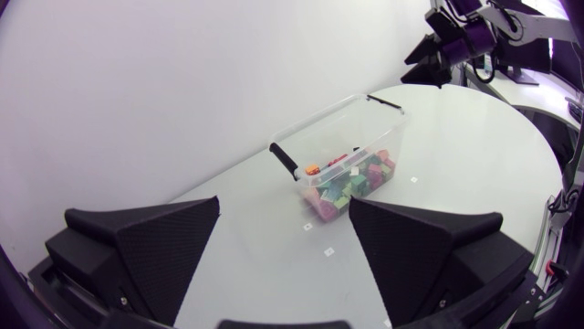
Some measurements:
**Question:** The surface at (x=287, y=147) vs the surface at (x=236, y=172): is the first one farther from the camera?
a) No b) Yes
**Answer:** a) No

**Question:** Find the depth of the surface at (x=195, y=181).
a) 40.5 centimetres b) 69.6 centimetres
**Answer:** b) 69.6 centimetres

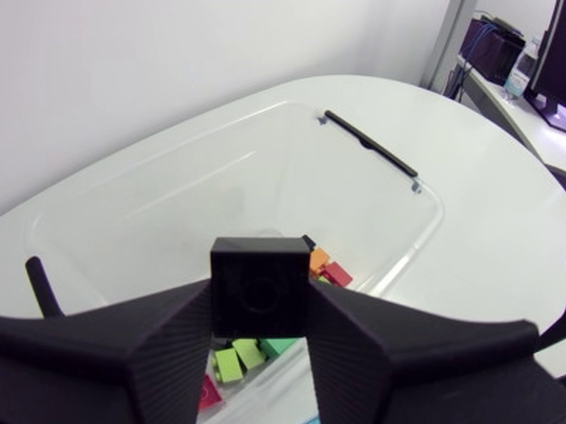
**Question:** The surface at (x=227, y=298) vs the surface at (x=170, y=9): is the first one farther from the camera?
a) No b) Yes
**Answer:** a) No

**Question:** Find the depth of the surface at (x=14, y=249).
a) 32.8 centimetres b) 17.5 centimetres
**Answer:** a) 32.8 centimetres

